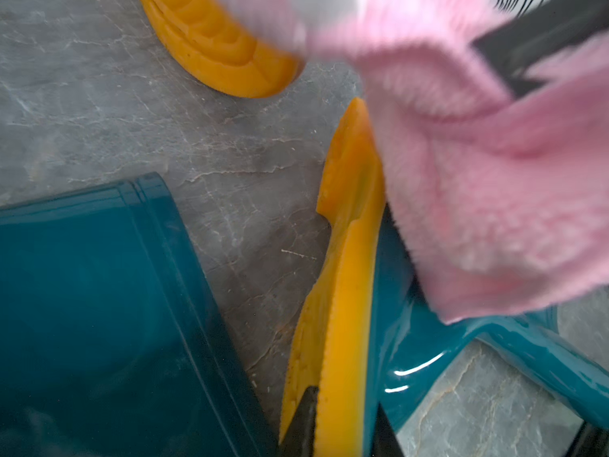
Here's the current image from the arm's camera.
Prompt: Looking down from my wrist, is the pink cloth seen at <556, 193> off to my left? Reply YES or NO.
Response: NO

